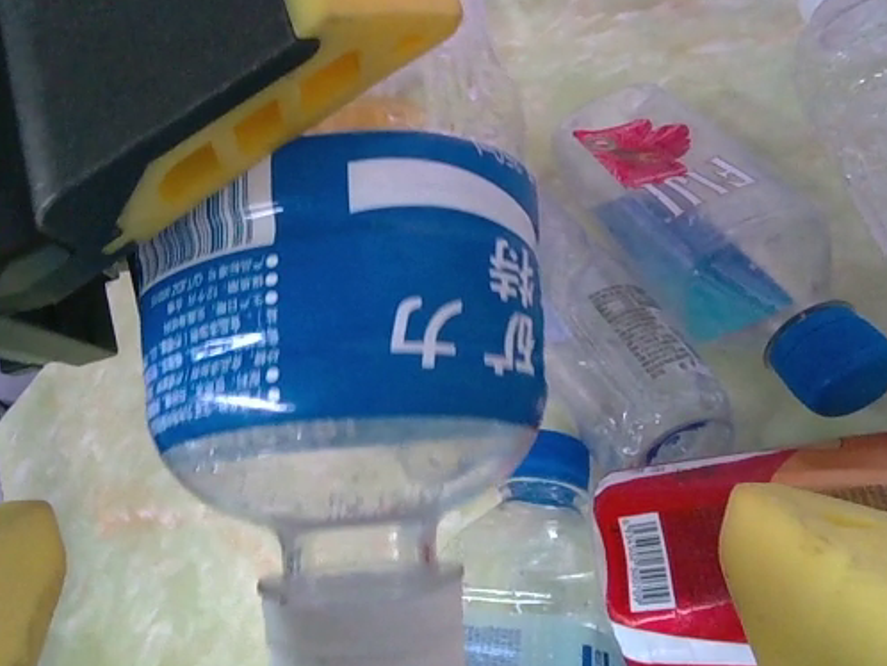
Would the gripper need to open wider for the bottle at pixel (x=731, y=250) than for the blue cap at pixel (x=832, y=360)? Yes.
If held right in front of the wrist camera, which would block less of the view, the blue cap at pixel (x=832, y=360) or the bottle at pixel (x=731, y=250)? The blue cap.
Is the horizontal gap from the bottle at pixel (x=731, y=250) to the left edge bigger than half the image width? Yes.
